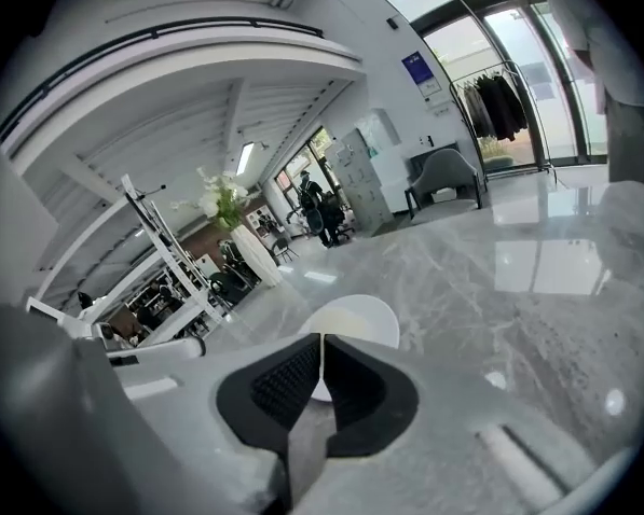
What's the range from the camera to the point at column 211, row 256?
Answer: approximately 4.7 metres
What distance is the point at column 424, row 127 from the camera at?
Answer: approximately 1.8 metres
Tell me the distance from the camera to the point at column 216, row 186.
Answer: approximately 0.4 metres
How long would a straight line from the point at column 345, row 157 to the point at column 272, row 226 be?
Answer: approximately 3.4 metres
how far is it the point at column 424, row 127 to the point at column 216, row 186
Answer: approximately 2.9 metres
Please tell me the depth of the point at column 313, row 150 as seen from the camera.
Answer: approximately 3.8 metres
